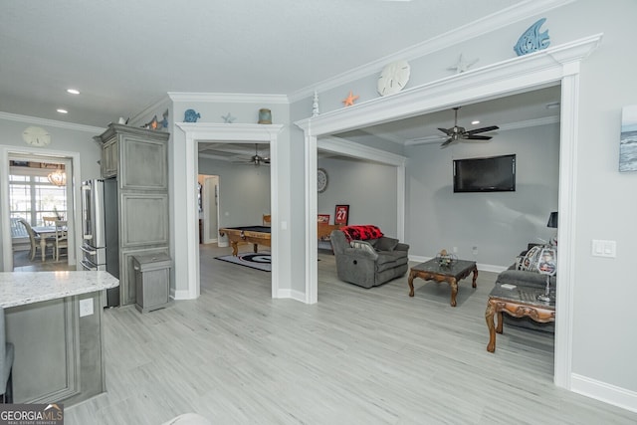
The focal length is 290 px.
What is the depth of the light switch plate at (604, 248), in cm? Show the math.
Opposite edges: (591, 248), (616, 248)
True size ≈ 17.0 cm
Size in pixels = 616 − 591 = 25 px
Depth = focal length × true size ÷ size in pixels = 290 × 17.0 ÷ 25 = 197.2 cm
